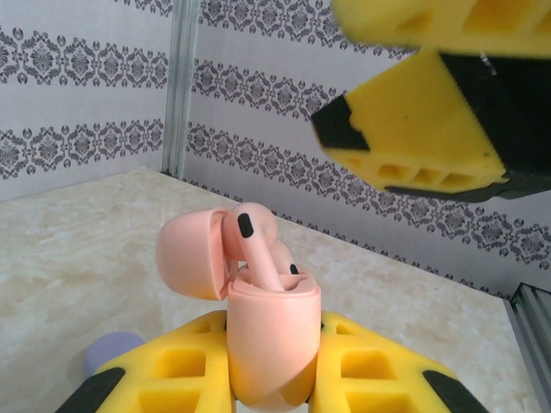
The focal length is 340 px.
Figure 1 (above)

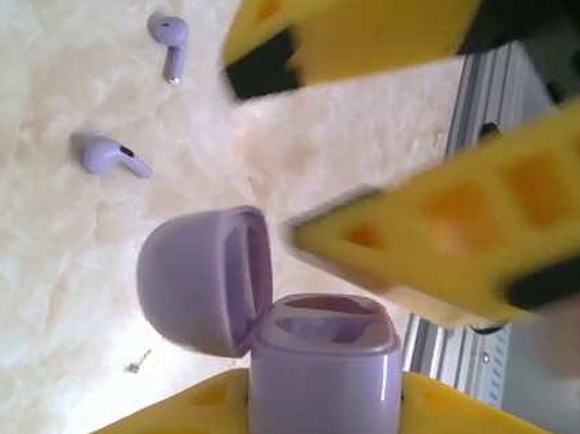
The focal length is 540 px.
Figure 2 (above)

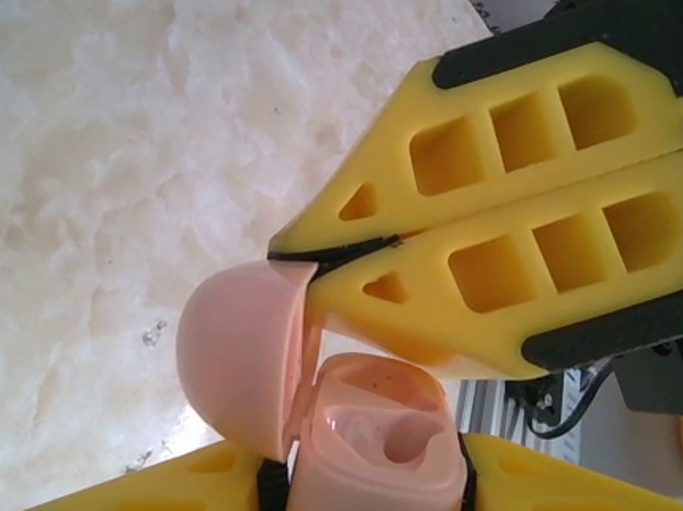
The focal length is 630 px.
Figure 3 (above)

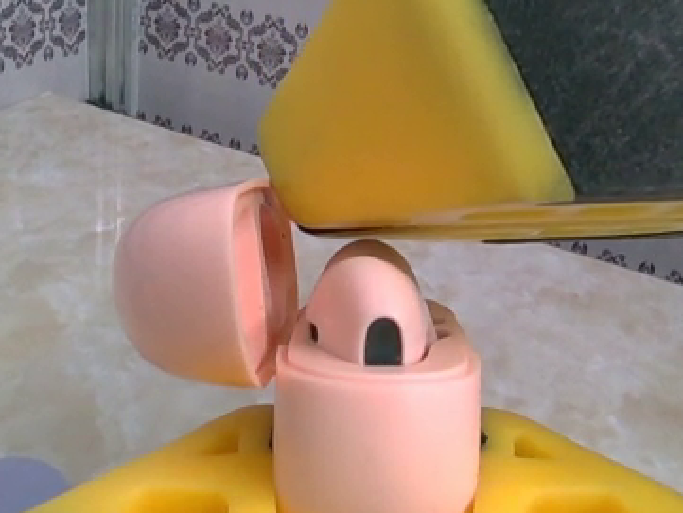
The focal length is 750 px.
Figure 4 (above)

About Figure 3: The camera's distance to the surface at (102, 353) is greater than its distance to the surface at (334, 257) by 16cm.
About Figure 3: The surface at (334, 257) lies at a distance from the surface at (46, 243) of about 19cm.
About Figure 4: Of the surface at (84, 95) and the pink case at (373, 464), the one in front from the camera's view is the pink case at (373, 464).
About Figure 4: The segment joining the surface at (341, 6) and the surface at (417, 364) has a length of 4cm.
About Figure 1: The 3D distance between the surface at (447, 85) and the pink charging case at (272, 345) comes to 10cm.
